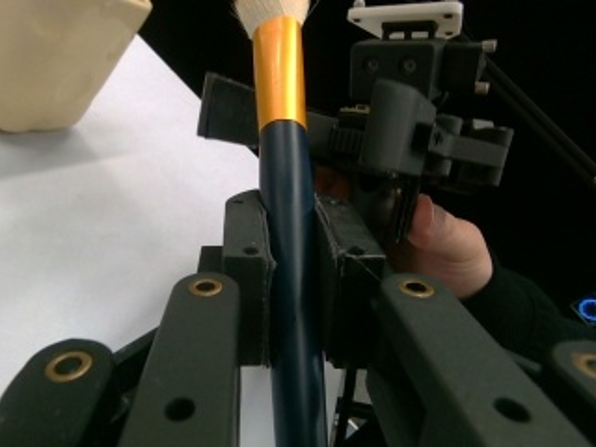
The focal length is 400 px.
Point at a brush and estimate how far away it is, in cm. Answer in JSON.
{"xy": [272, 17], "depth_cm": 12.0}
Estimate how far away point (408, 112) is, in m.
0.131
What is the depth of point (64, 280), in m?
0.214
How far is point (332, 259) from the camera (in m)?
0.080
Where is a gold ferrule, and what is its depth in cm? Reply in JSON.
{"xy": [278, 58], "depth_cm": 11.0}
